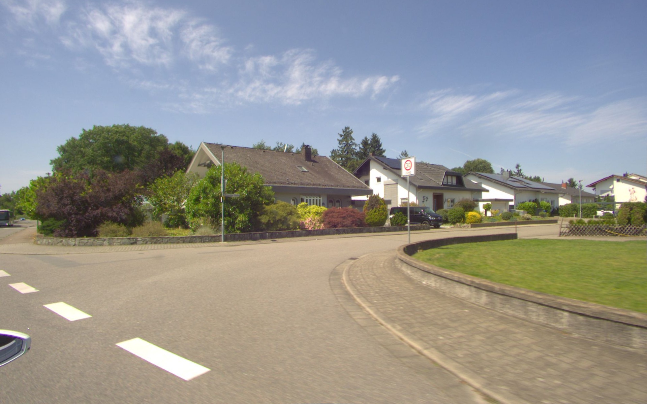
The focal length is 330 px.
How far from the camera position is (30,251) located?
15.3 m

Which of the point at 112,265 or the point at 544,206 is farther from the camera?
the point at 544,206

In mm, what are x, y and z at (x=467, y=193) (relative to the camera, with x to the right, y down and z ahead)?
(19369, -1857, 44585)

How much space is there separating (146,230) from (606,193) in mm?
96909

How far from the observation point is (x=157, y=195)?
25.6 m

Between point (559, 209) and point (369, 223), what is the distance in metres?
46.2

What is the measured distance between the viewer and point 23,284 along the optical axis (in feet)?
23.5

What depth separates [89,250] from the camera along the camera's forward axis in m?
15.1

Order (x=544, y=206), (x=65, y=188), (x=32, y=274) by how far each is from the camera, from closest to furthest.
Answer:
(x=32, y=274)
(x=65, y=188)
(x=544, y=206)

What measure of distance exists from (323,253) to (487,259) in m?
5.62

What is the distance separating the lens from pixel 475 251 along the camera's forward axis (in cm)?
1161

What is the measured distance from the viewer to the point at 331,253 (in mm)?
12649

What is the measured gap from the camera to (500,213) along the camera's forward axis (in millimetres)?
46000

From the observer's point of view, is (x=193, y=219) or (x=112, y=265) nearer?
(x=112, y=265)

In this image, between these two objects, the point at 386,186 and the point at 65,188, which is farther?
the point at 386,186

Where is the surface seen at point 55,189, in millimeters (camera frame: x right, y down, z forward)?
(-15715, -1040, 19344)

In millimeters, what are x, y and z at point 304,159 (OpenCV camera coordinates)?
(-1994, -4760, 33453)

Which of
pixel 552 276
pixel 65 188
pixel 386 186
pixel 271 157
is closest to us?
pixel 552 276

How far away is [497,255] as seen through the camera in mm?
10443

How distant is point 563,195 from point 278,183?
6176 centimetres

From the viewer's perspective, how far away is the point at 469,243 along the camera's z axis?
48.4 feet

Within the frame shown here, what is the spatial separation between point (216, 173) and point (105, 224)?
6.86m

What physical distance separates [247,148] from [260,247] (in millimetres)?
18292
